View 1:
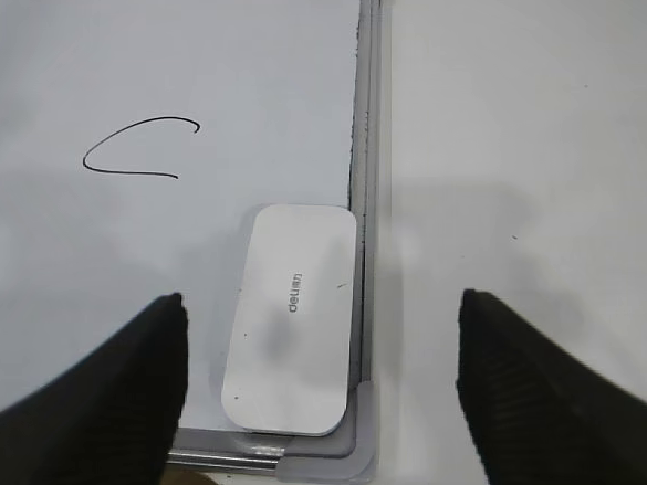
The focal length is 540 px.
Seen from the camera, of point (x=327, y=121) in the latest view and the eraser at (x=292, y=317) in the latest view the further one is point (x=327, y=121) in the latest view.
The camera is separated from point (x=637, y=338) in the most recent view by 31.6 centimeters.
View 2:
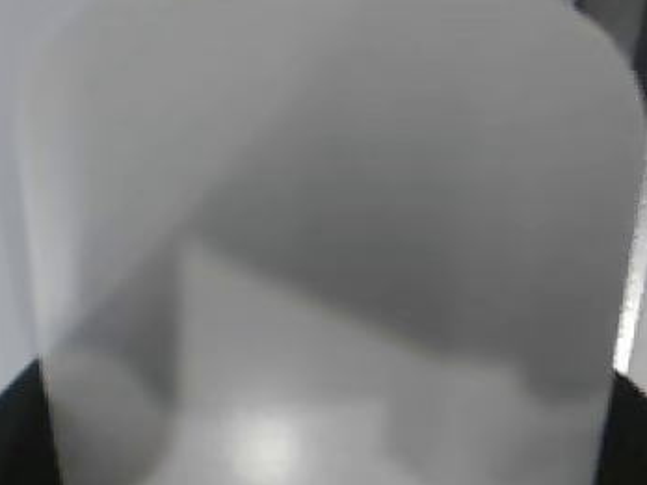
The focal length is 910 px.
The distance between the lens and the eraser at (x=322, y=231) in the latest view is 8.9 centimeters.
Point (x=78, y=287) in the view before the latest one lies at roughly 33.1 centimeters from the camera.
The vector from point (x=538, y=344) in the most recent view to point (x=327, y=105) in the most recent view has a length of 3.3 centimeters.
